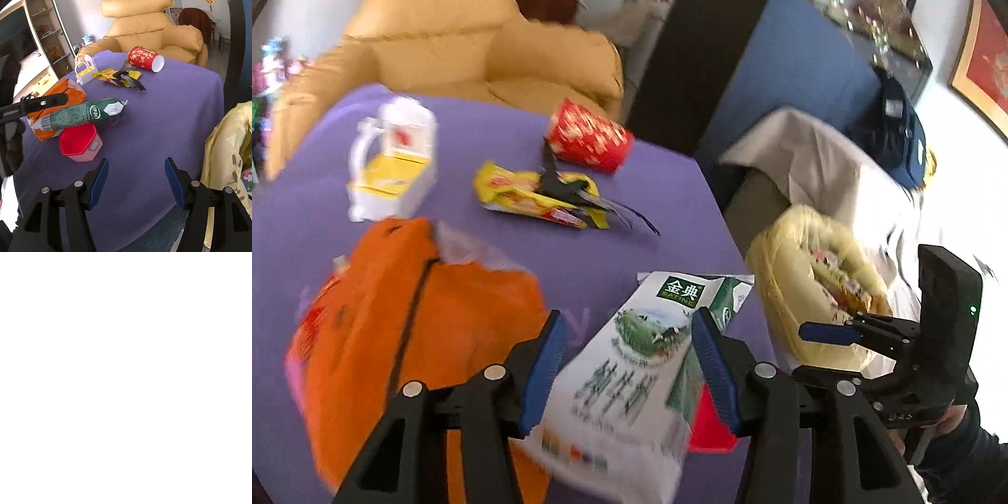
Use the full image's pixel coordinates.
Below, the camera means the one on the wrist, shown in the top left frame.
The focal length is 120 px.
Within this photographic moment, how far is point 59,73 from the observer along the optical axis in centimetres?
160.5

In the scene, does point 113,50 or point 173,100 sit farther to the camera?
point 113,50

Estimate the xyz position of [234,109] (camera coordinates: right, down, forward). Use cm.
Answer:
(17.7, -3.0, 13.6)

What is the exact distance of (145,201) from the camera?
0.12 meters

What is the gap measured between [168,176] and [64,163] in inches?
6.69

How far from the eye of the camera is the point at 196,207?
1.83 inches

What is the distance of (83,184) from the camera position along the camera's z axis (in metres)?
0.07

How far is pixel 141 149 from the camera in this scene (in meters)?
0.17

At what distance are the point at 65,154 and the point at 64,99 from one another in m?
0.08

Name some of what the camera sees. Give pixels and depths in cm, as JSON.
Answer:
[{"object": "pink-red container", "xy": [80, 143], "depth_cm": 19.0}, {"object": "yellow trash bag", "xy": [229, 136], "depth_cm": 10.6}, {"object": "tipped red paper cup", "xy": [146, 59], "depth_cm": 26.1}, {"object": "orange bag", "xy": [75, 96], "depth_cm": 25.1}, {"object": "small white gift box", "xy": [85, 71], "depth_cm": 35.1}, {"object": "purple tabletop", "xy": [175, 108], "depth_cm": 19.6}]

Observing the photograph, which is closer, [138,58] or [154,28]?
[138,58]

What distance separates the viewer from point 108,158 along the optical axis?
0.17 metres

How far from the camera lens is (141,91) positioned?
0.802 ft

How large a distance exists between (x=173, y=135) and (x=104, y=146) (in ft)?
0.35

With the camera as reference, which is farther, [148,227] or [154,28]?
[154,28]

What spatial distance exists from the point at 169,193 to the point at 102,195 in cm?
8.6

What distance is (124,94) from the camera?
0.26m

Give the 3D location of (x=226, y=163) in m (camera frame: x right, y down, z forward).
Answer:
(0.108, 0.040, 0.091)
